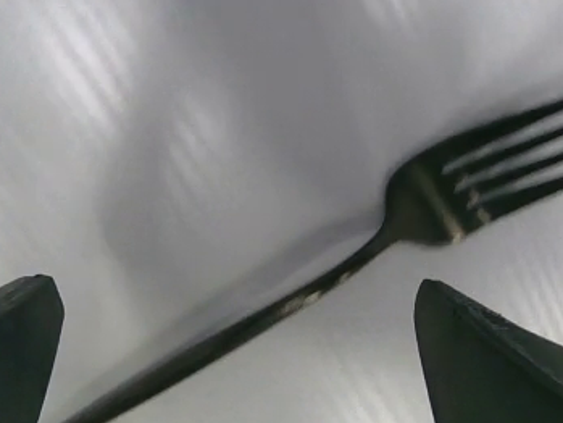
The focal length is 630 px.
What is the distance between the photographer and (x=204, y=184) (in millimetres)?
166

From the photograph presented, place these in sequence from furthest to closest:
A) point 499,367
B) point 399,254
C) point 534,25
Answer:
point 399,254 → point 534,25 → point 499,367

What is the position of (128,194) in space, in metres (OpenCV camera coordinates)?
(-0.041, -0.005, 0.168)

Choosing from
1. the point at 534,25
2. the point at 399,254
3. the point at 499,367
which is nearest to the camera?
the point at 499,367

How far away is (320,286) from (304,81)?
0.186ft

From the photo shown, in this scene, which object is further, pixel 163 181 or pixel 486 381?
pixel 163 181

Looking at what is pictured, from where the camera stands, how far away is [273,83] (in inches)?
6.11

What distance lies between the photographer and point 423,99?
155 millimetres

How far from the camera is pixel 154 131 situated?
0.528ft

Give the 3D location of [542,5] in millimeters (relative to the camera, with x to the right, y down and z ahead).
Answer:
(59, -47, 146)

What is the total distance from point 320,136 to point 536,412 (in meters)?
0.09

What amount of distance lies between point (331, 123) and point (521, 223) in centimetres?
5.7

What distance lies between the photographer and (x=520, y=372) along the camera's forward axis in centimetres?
9.1

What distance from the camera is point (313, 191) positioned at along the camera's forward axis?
16.5cm

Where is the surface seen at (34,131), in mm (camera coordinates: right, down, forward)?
(-65, -21, 162)

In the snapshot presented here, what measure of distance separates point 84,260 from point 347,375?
84mm

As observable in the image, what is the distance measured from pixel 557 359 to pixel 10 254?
0.14 meters

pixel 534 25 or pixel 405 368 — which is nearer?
pixel 534 25

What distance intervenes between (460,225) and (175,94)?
0.261 ft

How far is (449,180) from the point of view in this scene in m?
0.16

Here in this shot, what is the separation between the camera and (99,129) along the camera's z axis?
0.16 metres

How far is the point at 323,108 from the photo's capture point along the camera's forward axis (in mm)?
157

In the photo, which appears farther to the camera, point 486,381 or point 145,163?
point 145,163
